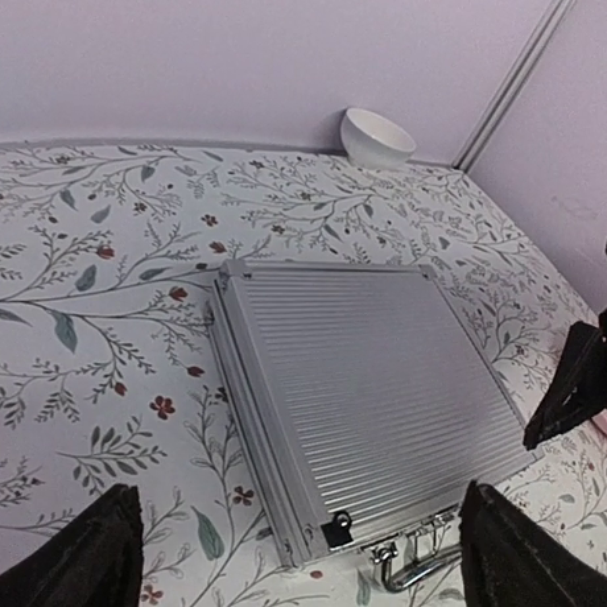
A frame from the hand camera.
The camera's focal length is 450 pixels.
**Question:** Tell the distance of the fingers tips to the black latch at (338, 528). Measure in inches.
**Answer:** 5.3

